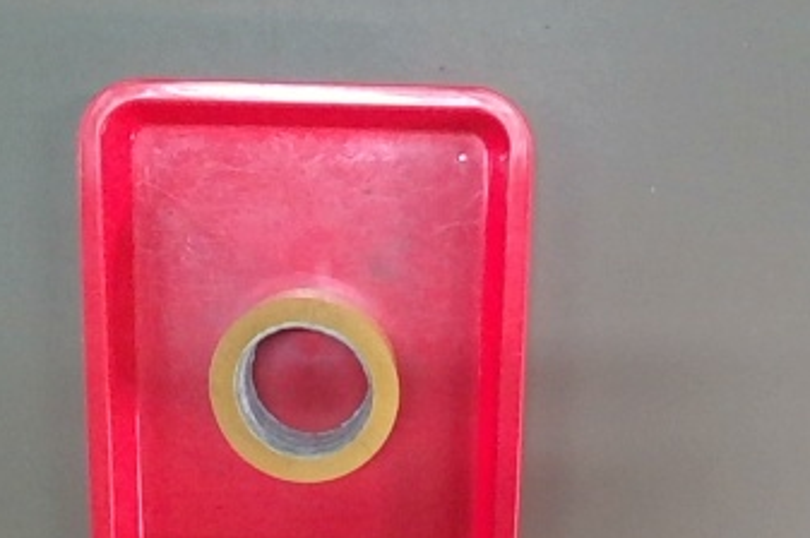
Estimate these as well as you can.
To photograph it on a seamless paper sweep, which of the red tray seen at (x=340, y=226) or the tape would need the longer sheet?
The red tray

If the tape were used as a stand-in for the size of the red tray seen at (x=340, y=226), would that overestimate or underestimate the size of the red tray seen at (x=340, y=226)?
Underestimate

